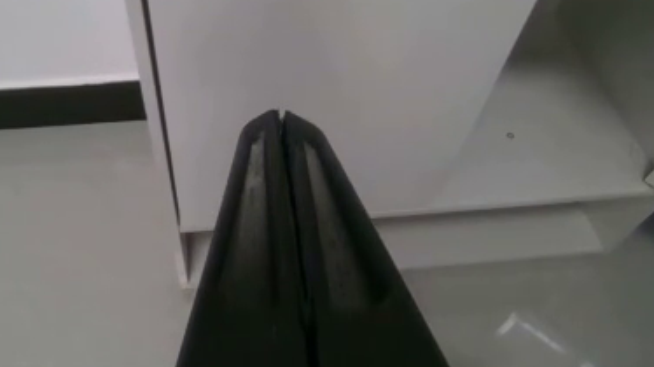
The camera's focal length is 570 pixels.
**At what distance from the camera does pixel (259,76) appear, in millimetres?**
348 mm

**What's the z-distance of pixel (81,9) from the camera, in millimetres?**
551 mm

**How far into the scene is pixel (581,249), counting from the camera, in millimetres?**
681 mm

**Compute the depth of pixel (583,245) in camera coordinates. Report lengths in millimetres.**
682 mm

**Tell me the distance between the camera and pixel (628,308). Report lengths in millimetres.**
662 mm

**Give me the range from the camera to pixel (480,259). Report lengths in millimetres.**
655 mm

